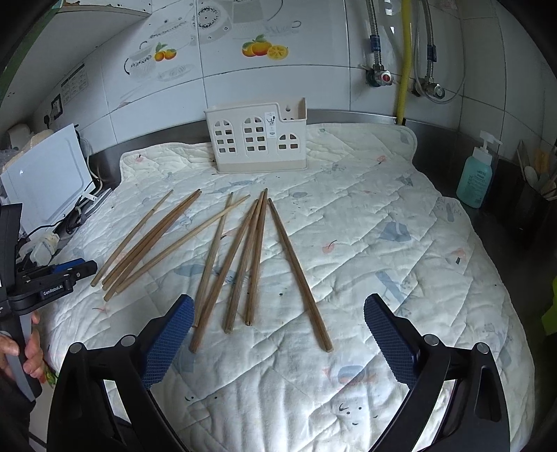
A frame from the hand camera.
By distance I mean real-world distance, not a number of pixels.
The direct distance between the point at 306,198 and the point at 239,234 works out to 4.9 inches.
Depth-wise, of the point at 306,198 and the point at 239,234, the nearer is the point at 239,234.
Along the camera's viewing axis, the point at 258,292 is 8.0 inches out.
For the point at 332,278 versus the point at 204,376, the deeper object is the point at 332,278.
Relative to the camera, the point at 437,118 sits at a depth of 14.4 inches.
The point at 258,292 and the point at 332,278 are 2.9 inches apart.
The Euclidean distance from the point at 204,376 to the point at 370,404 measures 5.2 inches.
